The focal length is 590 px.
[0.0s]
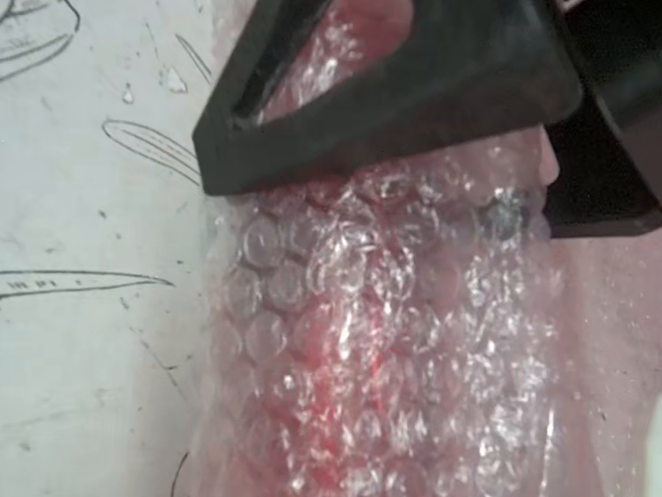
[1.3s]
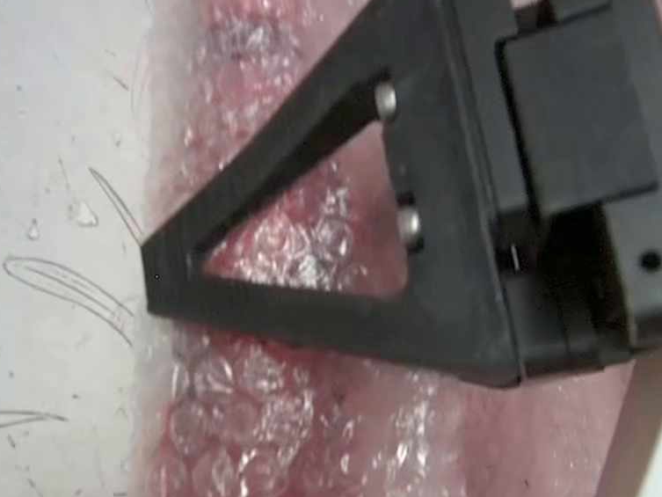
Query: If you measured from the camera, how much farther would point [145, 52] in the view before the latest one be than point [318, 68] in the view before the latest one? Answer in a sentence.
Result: Taking point [318, 68] in the view before the latest one as the reference, point [145, 52] in the view before the latest one is farther away by 2.8 centimetres.
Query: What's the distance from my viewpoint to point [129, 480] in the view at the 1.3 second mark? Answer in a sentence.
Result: The scene depth at point [129, 480] in the view at the 1.3 second mark is 15.2 centimetres.
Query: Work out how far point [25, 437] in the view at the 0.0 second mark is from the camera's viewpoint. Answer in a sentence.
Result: The picture puts point [25, 437] in the view at the 0.0 second mark at a depth of 12.2 centimetres.
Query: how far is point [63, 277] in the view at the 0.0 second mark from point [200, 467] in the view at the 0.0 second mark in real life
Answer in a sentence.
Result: Taking depth into account, point [200, 467] in the view at the 0.0 second mark and point [63, 277] in the view at the 0.0 second mark are 5.3 centimetres apart.
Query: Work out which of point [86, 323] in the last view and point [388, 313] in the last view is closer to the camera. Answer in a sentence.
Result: Measured from the camera, the closer of point [86, 323] in the last view and point [388, 313] in the last view is point [388, 313] in the last view.
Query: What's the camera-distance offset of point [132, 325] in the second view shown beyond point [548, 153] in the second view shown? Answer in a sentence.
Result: Measured from the camera, point [132, 325] in the second view shown sits behind point [548, 153] in the second view shown by 7.0 centimetres.
